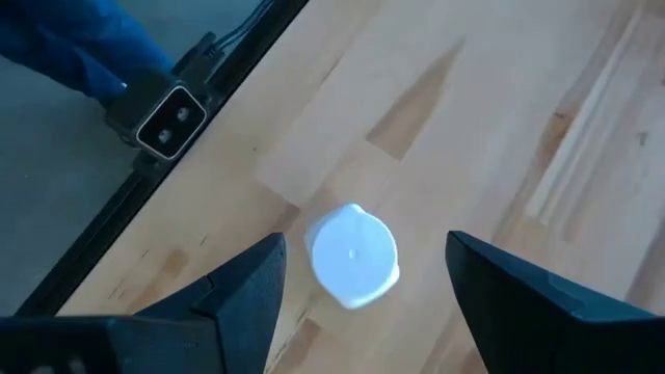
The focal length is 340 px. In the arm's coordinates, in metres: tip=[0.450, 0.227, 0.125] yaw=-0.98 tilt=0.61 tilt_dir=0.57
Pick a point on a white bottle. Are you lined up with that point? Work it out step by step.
White bottle: pixel (354, 256)
Where the gripper would land if it went straight down: (360, 254)
Offset right in the picture ≈ -0.002 m
Offset up in the picture ≈ -0.001 m
Picture right, in the arm's axes = (cos(yaw), sin(yaw)) = (cos(-0.98), sin(-0.98)) = (0.557, -0.830)
Picture up, in the arm's axes = (-sin(yaw), cos(yaw)) = (0.830, 0.557)
Move = offset right * picture right + offset up * picture up = -0.002 * (0.557, -0.830) + (-0.001) * (0.830, 0.557) = (-0.002, 0.001) m
New position = tip + move = (0.450, 0.227) + (-0.002, 0.001) = (0.448, 0.228) m
Distance to move = sqrt((-0.002)^2 + 0.001^2) = 0.002 m
Lined up (within 0.02 m)? 0.002 < 0.02, so yes
